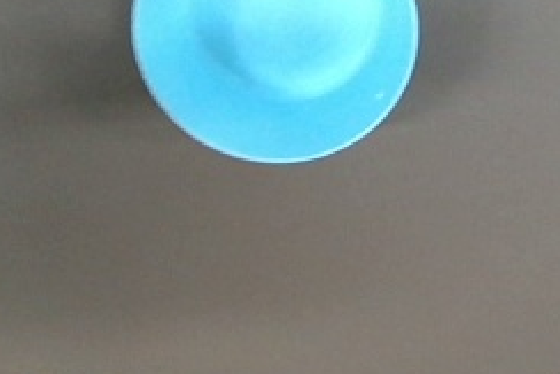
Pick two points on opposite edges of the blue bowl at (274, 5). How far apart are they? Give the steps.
Physical size ≈ 12.4 cm
Opposite edges: (131, 27), (416, 27)
Apparent size = 416 - 131 = 285 px
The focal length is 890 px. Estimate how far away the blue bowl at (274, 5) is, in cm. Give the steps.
Distance from the camera = focal length * physical size / apparent size = 890 * 12.4 / 285 = 38.7 cm
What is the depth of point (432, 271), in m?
0.470
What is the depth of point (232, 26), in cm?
42.4
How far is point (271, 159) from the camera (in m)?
0.401
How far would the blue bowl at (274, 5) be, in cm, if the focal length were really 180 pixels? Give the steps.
Distance from the camera = focal length * physical size / apparent size = 180 * 12.4 / 285 = 7.8 cm
